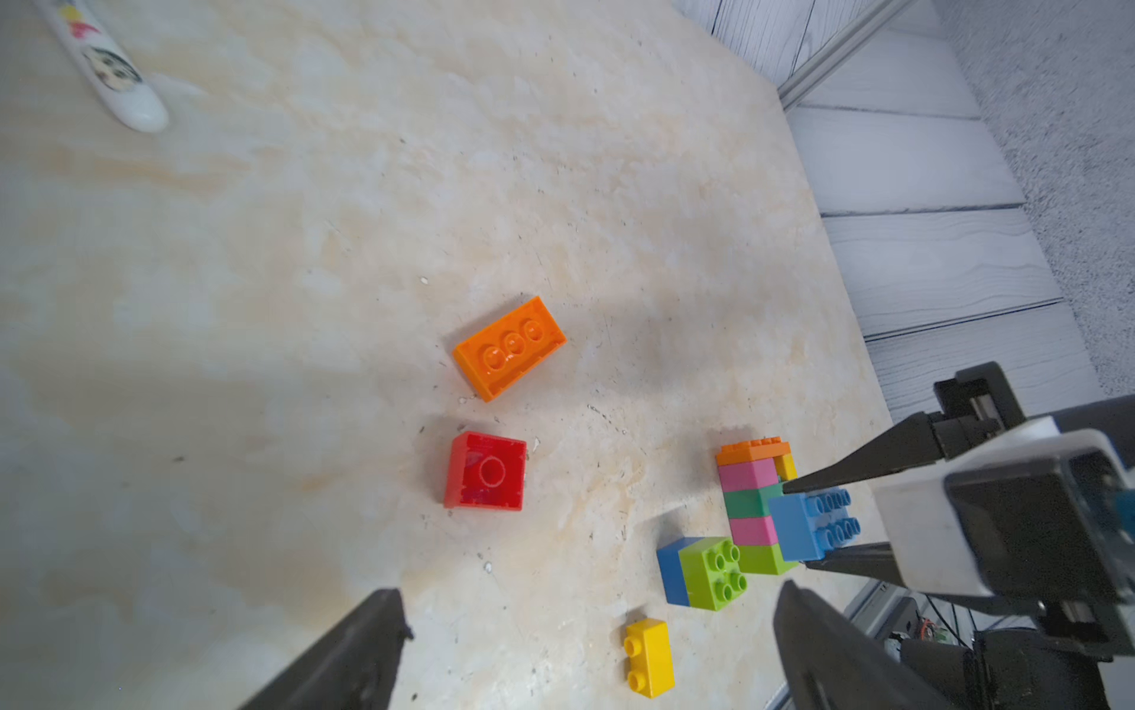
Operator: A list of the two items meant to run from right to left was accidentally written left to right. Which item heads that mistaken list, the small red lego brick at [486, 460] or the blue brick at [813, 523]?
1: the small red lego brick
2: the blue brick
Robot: 1
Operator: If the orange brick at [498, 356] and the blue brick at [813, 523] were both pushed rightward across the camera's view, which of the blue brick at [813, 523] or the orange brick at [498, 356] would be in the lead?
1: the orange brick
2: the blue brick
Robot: 2
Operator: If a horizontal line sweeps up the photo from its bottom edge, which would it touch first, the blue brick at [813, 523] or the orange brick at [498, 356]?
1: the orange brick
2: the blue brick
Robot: 2
